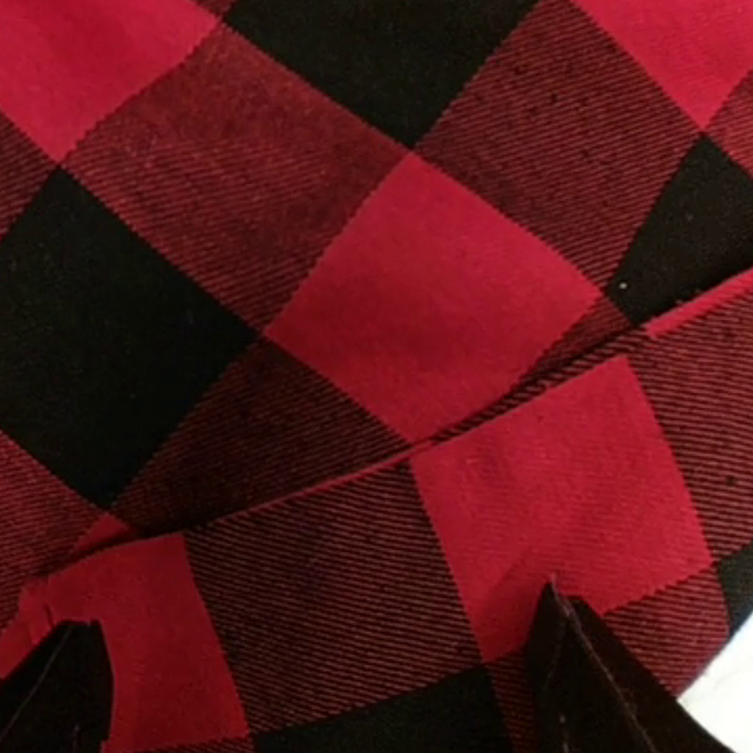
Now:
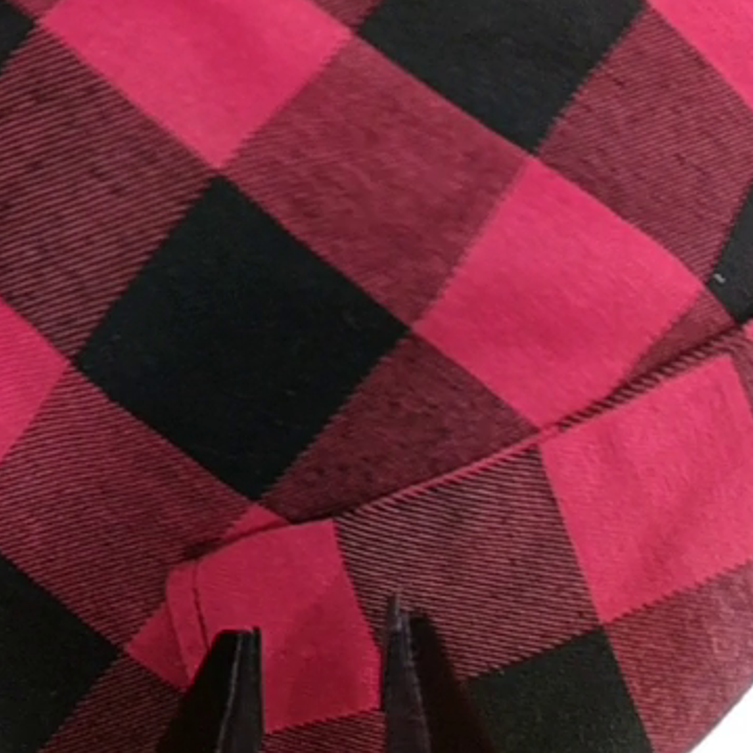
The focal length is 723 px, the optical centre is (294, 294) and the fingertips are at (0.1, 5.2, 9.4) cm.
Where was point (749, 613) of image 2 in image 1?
[659, 653]
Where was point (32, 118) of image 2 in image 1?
out of view
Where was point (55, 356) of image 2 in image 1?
out of view
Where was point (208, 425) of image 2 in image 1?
[52, 429]
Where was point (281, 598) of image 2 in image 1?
[133, 616]
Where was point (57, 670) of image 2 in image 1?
out of view
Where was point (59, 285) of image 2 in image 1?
out of view
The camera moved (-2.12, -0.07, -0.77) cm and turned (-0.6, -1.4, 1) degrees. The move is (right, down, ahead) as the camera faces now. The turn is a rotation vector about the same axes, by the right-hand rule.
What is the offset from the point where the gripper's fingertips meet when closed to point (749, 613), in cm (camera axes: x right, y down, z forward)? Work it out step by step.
In image 1: (659, 653)
Lens distortion: too large to triangulate
Estimated depth ~ 10.5 cm
Right of the camera ~ 8.3 cm
Down from the camera ~ 5.8 cm
From the fingertips = (right, down, depth) - fingertips = (8.3, 5.8, 10.5) - (0.1, 5.2, 9.4) = (8.2, 0.6, 1.1) cm
Between the fingers? no
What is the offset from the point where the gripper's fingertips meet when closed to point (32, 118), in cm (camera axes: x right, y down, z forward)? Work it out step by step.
In image 1: out of view, so can't triangulate
Estimated depth ~ 11.2 cm
Right of the camera ~ -4.3 cm
Down from the camera ~ -2.9 cm
From the fingertips = (right, down, depth) - fingertips = (-4.3, -2.9, 11.2) - (0.1, 5.2, 9.4) = (-4.4, -8.1, 1.8) cm
Between the fingers? no
